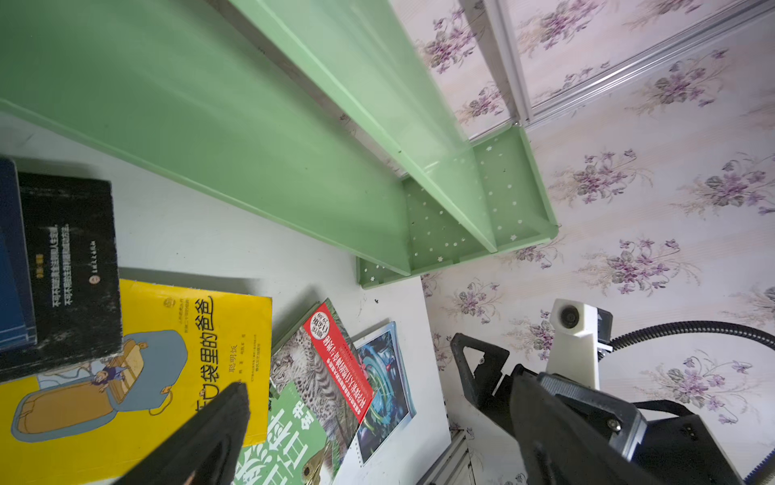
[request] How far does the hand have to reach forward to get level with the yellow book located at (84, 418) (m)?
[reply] approximately 0.067 m
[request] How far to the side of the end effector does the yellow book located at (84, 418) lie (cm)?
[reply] left 23.2 cm
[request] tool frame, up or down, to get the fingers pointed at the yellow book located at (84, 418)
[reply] down
